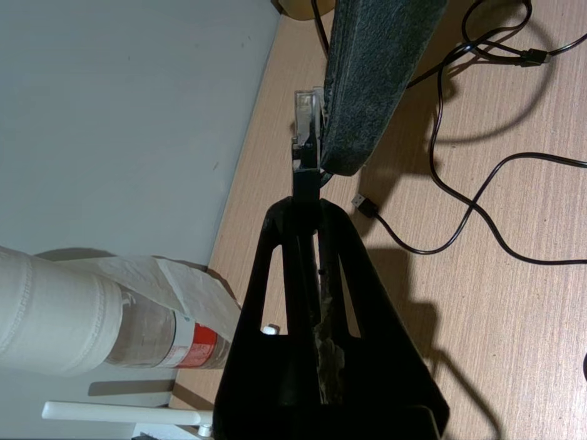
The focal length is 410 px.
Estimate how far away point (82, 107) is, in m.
0.390
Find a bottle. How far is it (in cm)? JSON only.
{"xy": [163, 340], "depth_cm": 36.0}
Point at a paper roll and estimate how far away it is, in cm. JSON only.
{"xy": [24, 313], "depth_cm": 26.1}
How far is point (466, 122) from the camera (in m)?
0.404
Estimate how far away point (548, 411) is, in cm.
30.0
